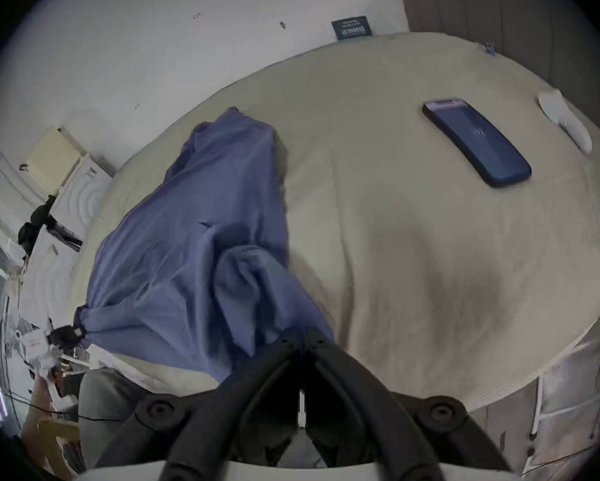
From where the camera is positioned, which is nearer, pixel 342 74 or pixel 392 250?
pixel 392 250

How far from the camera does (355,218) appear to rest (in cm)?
16.2

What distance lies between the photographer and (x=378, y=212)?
0.514ft

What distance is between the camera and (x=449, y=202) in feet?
0.443

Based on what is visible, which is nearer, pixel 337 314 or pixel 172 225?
pixel 337 314

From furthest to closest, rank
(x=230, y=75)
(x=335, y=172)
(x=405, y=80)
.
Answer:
(x=230, y=75), (x=405, y=80), (x=335, y=172)

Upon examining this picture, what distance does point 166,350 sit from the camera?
6.73 inches

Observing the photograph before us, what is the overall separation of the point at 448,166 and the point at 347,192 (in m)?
0.105

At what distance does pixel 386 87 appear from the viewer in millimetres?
241

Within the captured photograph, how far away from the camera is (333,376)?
0.063 metres

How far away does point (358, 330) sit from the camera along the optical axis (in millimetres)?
122

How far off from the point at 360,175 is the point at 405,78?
0.254m

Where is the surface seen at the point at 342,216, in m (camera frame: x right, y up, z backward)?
(0.036, 0.020, -0.167)

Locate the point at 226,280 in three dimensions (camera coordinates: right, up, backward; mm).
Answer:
(-65, -35, -168)

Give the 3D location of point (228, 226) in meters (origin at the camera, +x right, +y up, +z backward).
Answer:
(-0.072, 0.014, -0.197)

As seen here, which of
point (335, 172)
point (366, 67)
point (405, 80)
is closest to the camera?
point (335, 172)

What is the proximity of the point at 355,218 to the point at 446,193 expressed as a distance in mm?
85

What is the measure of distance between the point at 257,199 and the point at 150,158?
0.755 metres

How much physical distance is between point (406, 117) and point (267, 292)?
250mm

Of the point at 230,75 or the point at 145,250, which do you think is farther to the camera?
the point at 230,75

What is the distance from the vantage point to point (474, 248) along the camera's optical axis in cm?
11.2

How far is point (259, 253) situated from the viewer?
16.7cm
